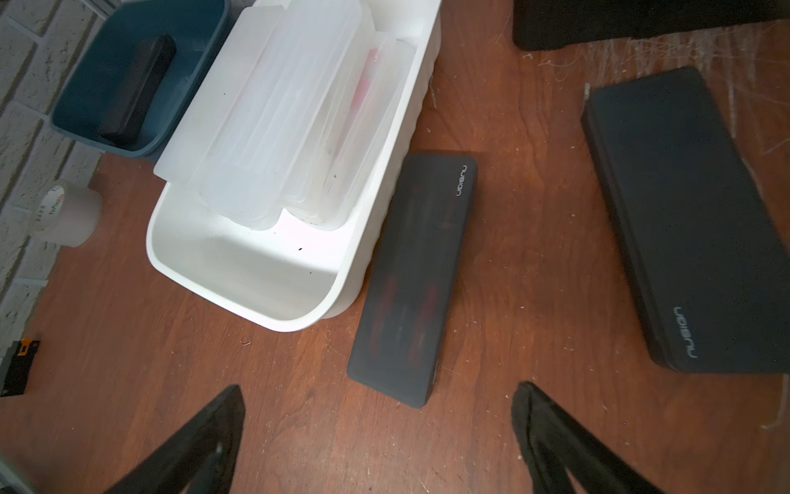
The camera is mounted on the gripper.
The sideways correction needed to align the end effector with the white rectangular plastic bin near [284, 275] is 10.6 centimeters left.
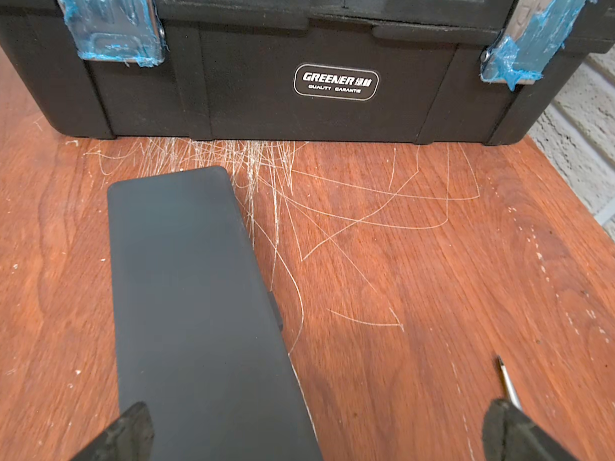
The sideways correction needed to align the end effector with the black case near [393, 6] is 3.9 centimeters right.
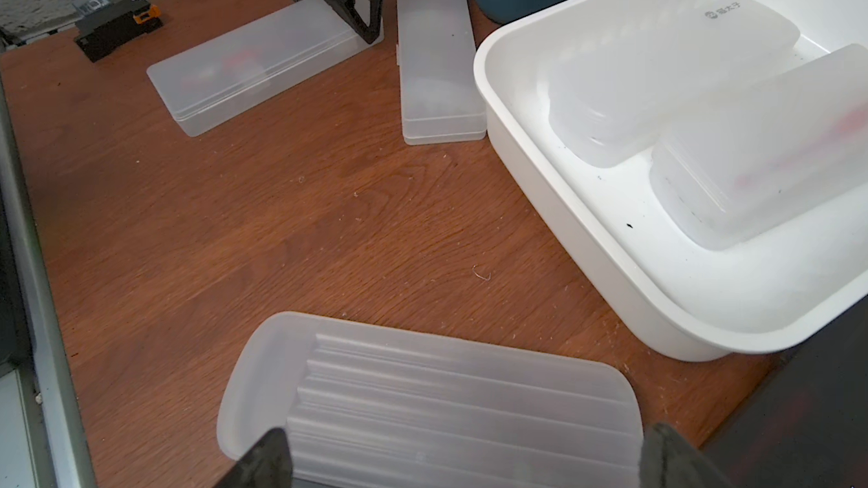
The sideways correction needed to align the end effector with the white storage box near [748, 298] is 17.5 centimeters right.
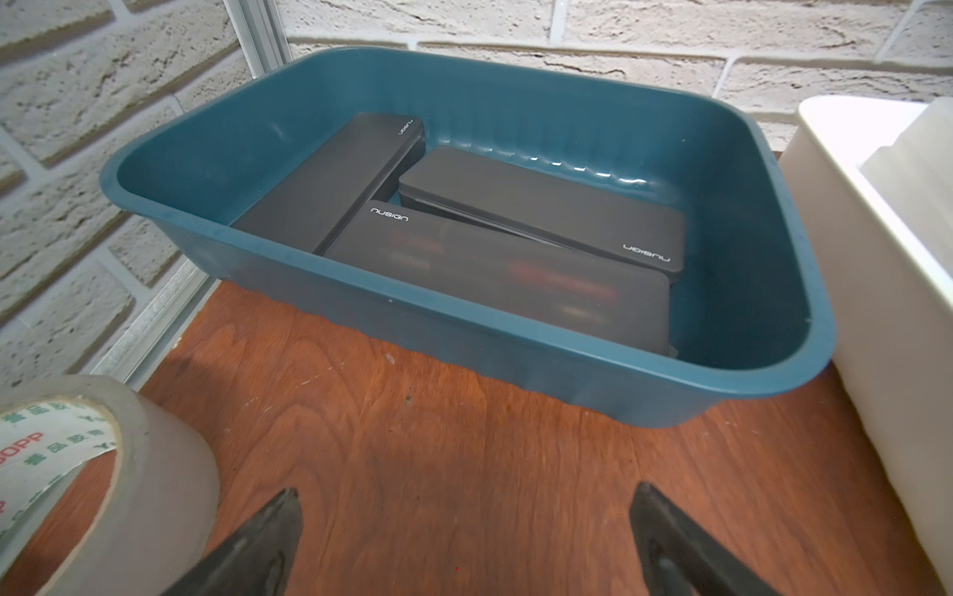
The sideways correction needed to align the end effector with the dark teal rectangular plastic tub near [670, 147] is 16.2 centimeters right.
